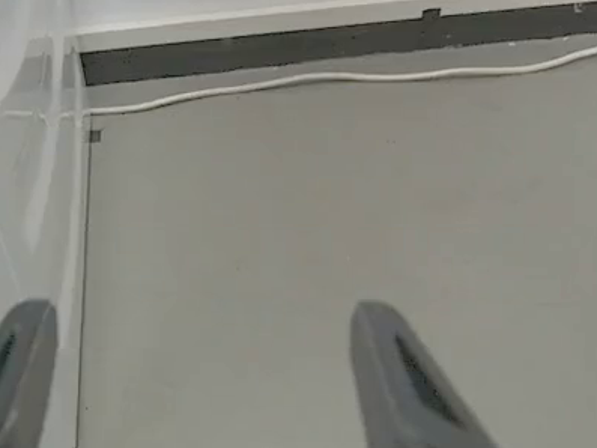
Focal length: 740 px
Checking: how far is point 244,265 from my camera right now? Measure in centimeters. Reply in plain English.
Along the camera's viewing axis, point 244,265 is 66.4 cm out.
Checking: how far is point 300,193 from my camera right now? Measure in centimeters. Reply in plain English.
Along the camera's viewing axis, point 300,193 is 73.1 cm out.
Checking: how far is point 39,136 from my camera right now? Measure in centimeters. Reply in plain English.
Along the camera's viewing axis, point 39,136 is 49.4 cm out.
